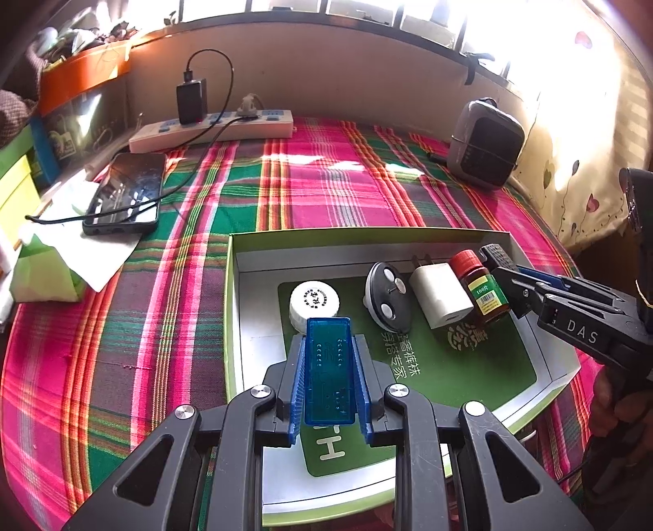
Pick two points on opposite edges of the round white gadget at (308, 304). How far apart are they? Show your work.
True size ≈ 2.8 cm
Edge pixels: (290, 316), (333, 290)
Size in pixels = √((333 − 290)² + (316 − 290)²) = 50 px
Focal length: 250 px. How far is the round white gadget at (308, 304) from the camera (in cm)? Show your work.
Depth = focal length × true size / size in pixels = 250 × 2.8 / 50 = 14.0 cm
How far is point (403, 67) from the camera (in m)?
0.337
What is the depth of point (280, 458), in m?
0.096
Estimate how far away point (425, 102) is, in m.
0.393
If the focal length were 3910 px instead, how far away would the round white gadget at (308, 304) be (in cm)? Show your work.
Depth = focal length × true size / size in pixels = 3910 × 2.8 / 50 = 219.0 cm
